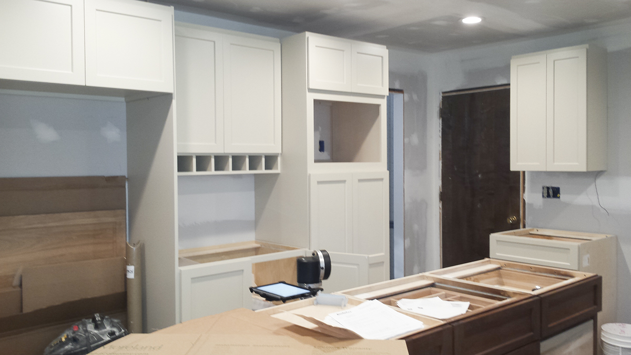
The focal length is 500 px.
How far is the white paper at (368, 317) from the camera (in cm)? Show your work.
Edges: (326, 318), (423, 327)
True size ≈ 35.5 cm
Apparent size = √((423 - 326)² + (327 - 318)²) = 97 px
Depth = focal length × true size / apparent size = 500 × 35.5 / 97 = 183.0 cm
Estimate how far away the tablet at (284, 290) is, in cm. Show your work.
Edges: (249, 288), (315, 295)
True size ≈ 27.7 cm
Apparent size = √((315 - 249)² + (295 - 288)²) = 66 px
Depth = focal length × true size / apparent size = 500 × 27.7 / 66 = 209.8 cm
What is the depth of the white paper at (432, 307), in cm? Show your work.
Edges: (397, 300), (465, 313)
True size ≈ 28.7 cm
Apparent size = √((465 - 397)² + (313 - 300)²) = 69 px
Depth = focal length × true size / apparent size = 500 × 28.7 / 69 = 208.0 cm
